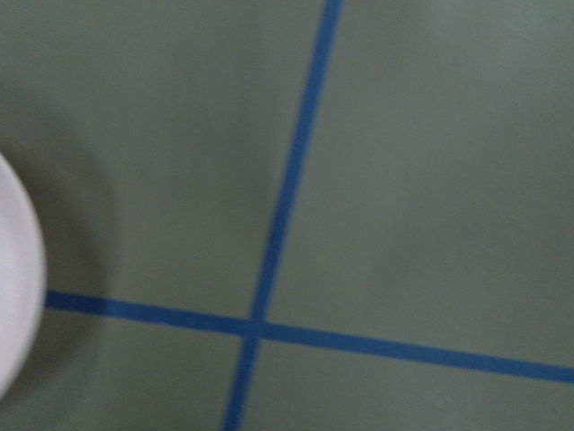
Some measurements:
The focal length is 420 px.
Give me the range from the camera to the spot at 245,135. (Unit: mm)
237
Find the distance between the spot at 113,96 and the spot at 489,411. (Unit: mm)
290
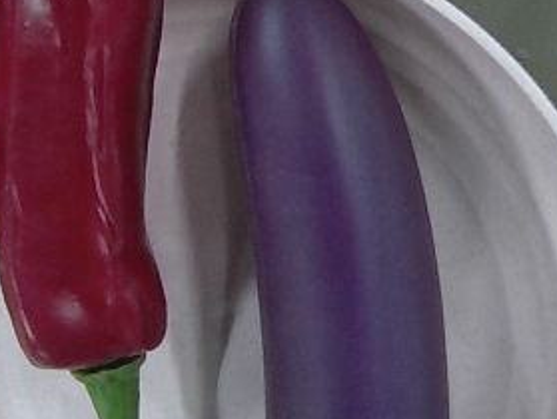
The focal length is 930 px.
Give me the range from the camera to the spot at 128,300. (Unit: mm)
203
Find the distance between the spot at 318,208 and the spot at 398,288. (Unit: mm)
23
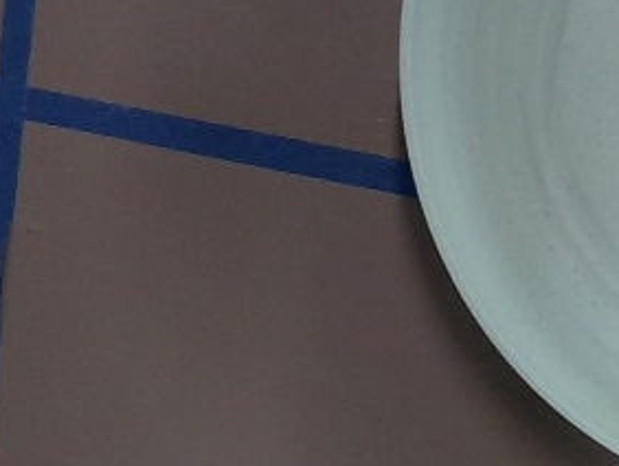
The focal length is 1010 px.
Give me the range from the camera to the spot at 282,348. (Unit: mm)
310
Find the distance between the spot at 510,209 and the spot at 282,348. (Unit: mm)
84
